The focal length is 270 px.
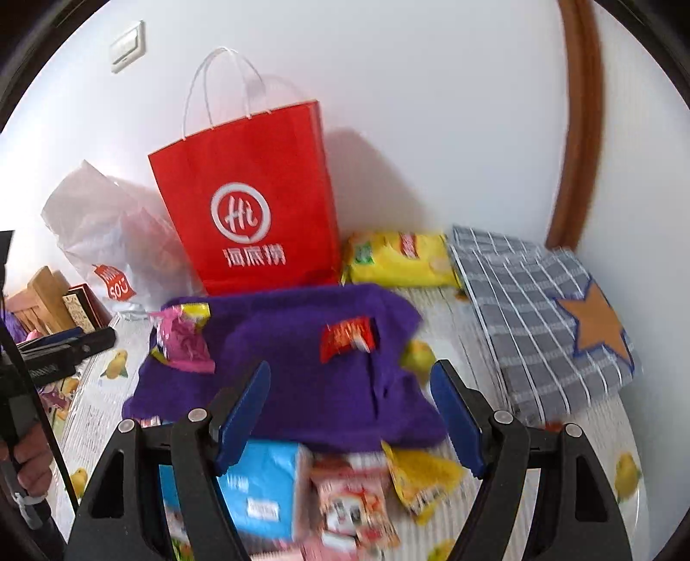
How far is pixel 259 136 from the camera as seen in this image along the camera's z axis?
237mm

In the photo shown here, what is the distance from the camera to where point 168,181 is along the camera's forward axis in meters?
0.264

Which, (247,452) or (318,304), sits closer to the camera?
(247,452)

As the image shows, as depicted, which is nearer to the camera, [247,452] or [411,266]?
[247,452]

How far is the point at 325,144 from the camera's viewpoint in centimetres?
35.9

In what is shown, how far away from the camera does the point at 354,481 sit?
18.0cm

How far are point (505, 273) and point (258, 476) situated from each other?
426 mm

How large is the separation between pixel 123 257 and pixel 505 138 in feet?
2.109

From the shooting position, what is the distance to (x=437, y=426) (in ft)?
0.768

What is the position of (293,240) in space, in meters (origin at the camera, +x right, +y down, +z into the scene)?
(-0.072, -0.068, 0.328)

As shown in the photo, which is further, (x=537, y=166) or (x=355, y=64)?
(x=537, y=166)

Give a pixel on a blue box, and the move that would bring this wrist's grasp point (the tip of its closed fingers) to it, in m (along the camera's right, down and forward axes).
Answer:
(263, 492), offset (-0.069, 0.118, 0.027)

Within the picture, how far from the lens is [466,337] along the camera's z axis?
0.322 m

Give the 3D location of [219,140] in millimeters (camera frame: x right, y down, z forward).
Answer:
(-147, -172, 236)

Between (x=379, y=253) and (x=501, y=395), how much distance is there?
0.852 ft

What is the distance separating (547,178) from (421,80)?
305mm

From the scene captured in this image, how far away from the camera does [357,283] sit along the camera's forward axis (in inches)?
15.17

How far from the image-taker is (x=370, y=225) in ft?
1.487
